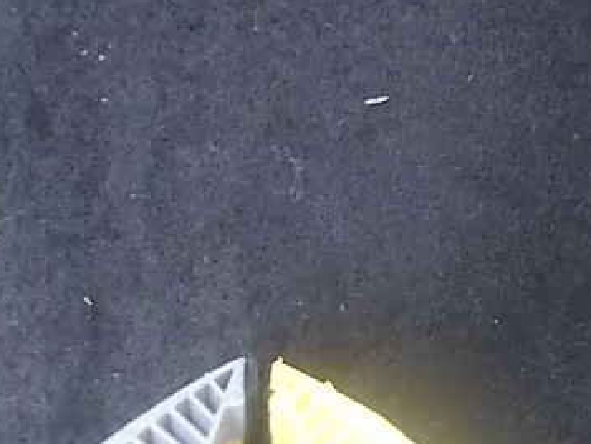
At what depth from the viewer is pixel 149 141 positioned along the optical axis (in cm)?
14.2

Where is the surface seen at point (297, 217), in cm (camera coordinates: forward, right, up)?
(14.1, 0.0, 0.1)

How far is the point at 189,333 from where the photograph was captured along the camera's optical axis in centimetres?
13.8

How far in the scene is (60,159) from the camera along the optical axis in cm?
14.0

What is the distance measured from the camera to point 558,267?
0.459ft

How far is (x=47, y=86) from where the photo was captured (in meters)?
0.141

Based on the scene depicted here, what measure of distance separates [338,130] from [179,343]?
50 mm

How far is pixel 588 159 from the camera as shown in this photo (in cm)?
14.2

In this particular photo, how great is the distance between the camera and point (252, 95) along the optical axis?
0.143m

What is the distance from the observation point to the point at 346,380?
138 millimetres

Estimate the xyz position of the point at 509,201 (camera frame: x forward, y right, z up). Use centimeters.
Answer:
(14.1, 4.1, 0.4)

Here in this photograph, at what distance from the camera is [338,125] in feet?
0.469

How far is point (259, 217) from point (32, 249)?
0.135 feet

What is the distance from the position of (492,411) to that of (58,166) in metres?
0.091

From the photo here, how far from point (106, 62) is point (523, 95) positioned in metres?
0.079

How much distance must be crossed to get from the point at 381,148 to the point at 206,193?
0.112 feet

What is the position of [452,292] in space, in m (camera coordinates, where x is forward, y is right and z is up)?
(0.140, 0.030, -0.013)

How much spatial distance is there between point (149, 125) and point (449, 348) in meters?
0.070
